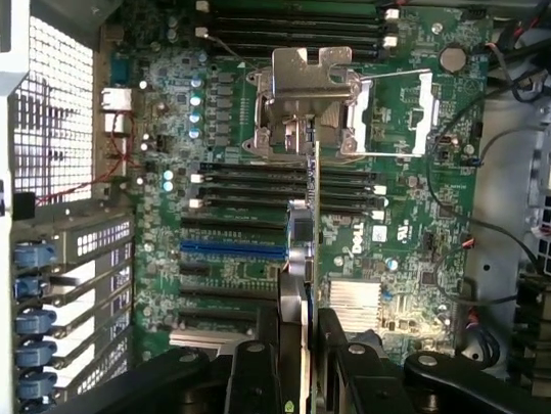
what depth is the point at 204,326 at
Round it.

14 inches

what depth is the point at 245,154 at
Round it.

13 inches

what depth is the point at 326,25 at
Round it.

13 inches

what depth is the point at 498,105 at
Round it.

13 inches

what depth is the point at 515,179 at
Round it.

14 inches

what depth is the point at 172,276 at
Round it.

14 inches

